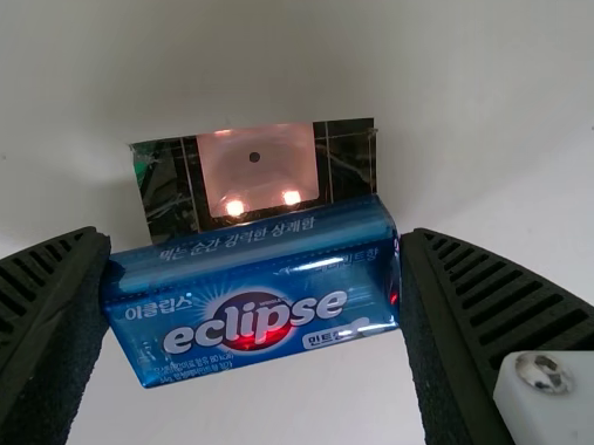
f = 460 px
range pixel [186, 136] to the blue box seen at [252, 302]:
0.047 m
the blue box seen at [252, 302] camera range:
0.115 m
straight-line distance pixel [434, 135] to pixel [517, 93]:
0.025 m
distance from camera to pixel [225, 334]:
0.118 m
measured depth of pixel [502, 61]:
0.121 m
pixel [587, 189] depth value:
0.140 m
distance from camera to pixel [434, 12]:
0.114 m
